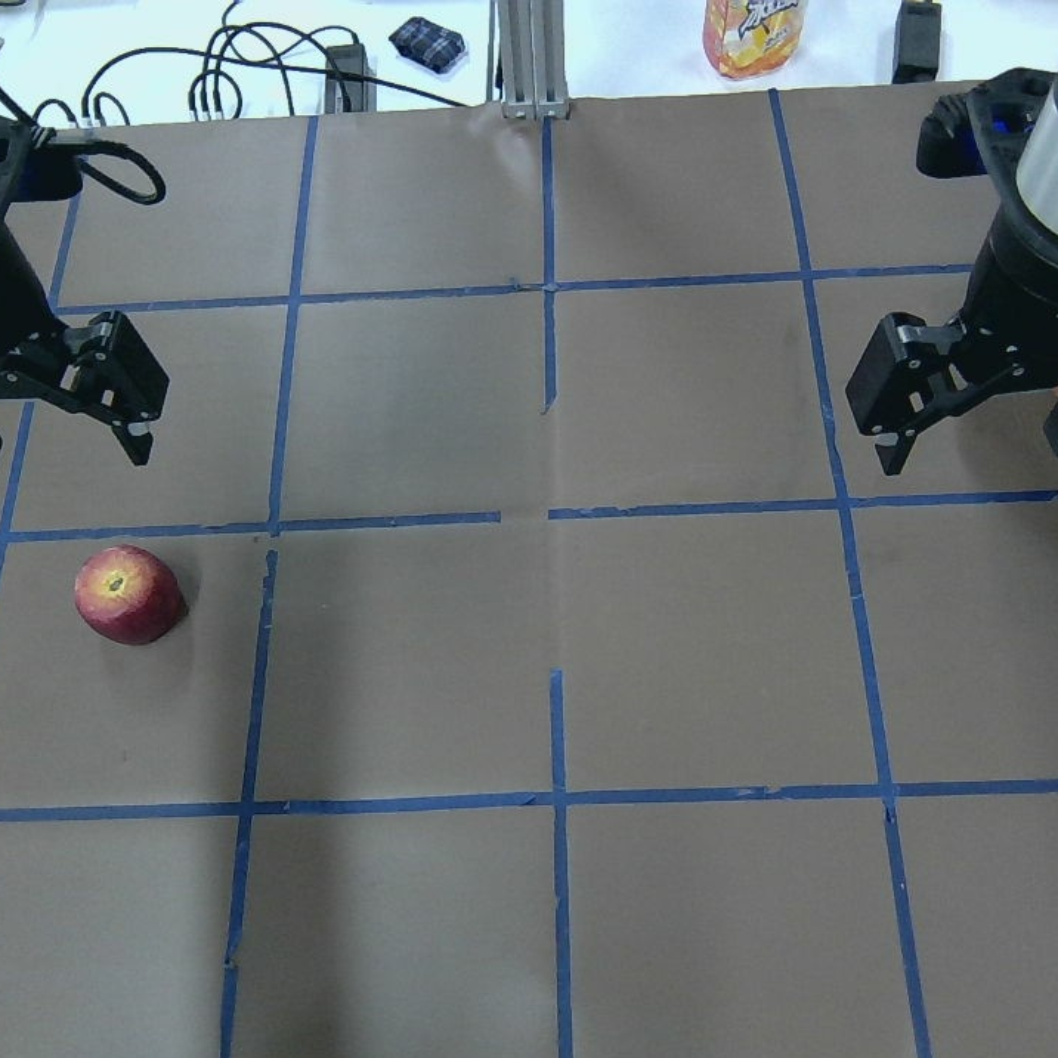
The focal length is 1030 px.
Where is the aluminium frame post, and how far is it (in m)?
(529, 33), 0.975 m
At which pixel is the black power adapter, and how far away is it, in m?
(915, 36), 1.158 m
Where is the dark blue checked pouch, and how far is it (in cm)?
(433, 46), 120.8 cm
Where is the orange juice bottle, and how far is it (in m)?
(739, 36), 1.143 m
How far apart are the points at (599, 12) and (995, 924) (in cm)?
106.2
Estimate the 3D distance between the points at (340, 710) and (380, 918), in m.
0.162
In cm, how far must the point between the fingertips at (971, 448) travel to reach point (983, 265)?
13.9
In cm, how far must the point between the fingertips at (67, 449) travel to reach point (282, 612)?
28.2
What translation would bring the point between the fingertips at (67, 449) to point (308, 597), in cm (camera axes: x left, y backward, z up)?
-8.9, -25.2, -10.4
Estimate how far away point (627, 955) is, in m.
0.737
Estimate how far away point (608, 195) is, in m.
1.031
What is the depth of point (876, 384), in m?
0.479
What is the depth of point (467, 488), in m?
0.900
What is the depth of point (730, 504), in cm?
87.9
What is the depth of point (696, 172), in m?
1.033
